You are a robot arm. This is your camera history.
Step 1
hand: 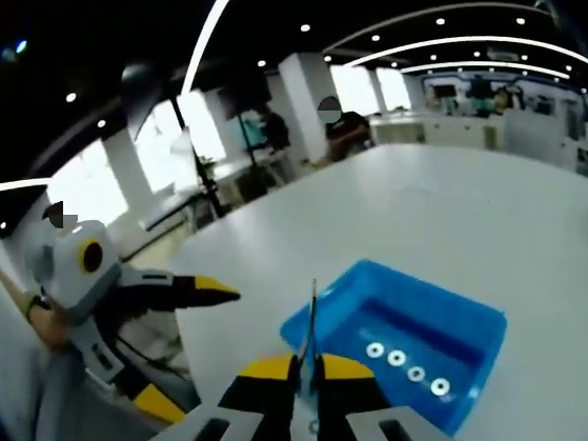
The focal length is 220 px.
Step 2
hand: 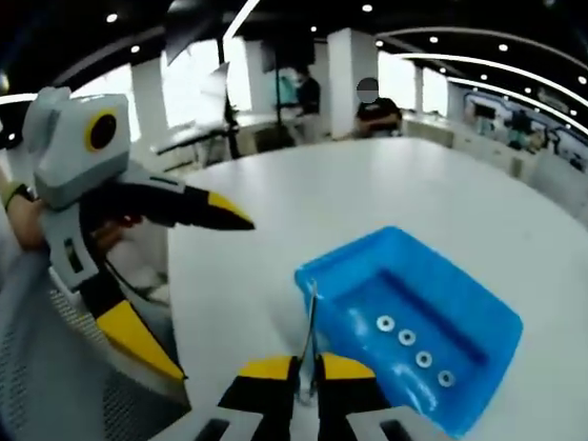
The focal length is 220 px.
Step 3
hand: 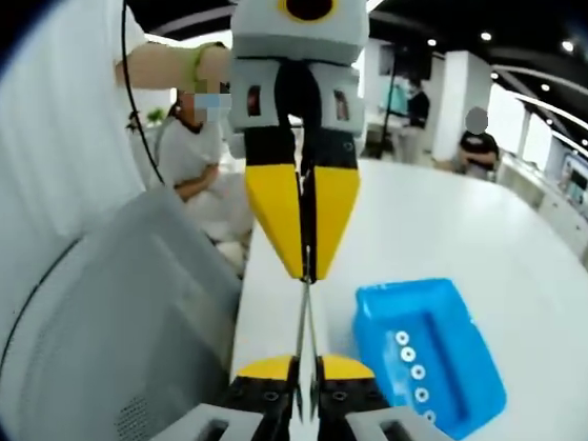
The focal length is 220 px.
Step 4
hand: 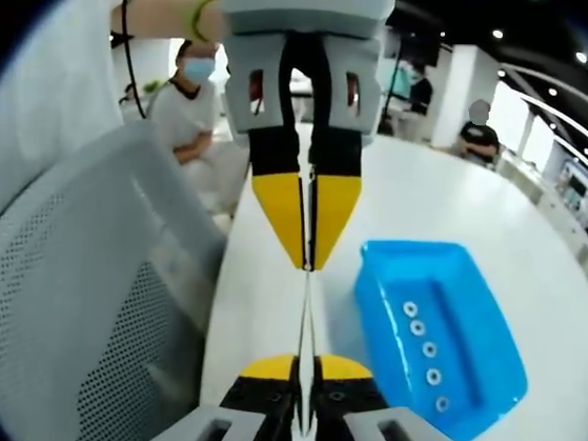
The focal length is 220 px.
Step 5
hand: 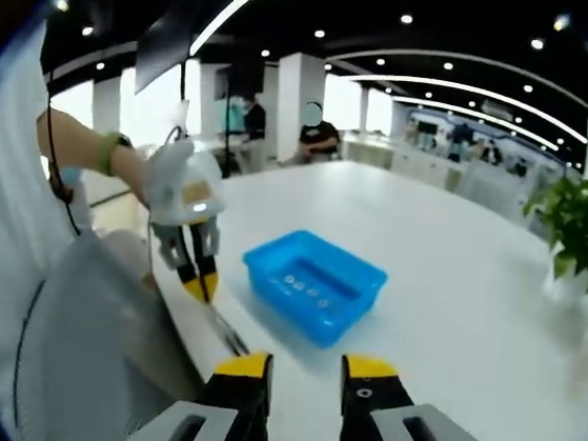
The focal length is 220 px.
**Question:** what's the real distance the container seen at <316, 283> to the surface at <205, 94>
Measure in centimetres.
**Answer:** Straight line: 434.5 centimeters.

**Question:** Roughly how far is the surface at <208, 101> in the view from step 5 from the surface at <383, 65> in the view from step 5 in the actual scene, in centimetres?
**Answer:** roughly 351.1 centimeters

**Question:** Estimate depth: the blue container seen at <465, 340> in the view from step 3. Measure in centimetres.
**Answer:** About 15.2 centimeters.

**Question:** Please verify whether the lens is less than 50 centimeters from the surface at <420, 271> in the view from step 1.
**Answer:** Yes.

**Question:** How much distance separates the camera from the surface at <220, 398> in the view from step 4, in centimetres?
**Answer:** Maybe 11.2 centimeters.

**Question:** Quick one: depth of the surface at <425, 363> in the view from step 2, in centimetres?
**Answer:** 12.9 centimeters.

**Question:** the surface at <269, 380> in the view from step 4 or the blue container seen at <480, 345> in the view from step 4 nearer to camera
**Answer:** That's the surface at <269, 380> in the view from step 4.

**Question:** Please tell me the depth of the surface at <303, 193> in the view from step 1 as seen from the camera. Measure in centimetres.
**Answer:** Estimated at 70.8 centimeters.

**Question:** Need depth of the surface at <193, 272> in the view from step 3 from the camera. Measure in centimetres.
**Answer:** 22.0 centimeters or so.

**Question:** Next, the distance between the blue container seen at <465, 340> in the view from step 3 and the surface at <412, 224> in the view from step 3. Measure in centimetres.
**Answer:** ~27.6 centimeters

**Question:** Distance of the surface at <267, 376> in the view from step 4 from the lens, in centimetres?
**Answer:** The depth is 7.2 centimeters.

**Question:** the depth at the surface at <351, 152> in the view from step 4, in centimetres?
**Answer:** The camera is 9.9 centimeters from the surface at <351, 152> in the view from step 4.

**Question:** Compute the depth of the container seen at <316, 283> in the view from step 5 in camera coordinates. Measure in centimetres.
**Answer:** Roughly 32.6 centimeters from the viewpoint.

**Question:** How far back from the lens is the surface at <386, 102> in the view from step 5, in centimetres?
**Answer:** Somewhere near 519.4 centimeters.

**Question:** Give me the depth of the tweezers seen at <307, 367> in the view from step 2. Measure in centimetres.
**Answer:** Approximately 14.7 centimeters.

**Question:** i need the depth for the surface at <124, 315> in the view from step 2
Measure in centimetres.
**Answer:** 7.7 centimeters, roughly.

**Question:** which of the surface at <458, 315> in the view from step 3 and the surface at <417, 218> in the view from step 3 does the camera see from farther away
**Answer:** That would be the surface at <417, 218> in the view from step 3.

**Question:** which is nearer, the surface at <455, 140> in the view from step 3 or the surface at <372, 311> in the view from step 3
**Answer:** I'd say the surface at <372, 311> in the view from step 3.

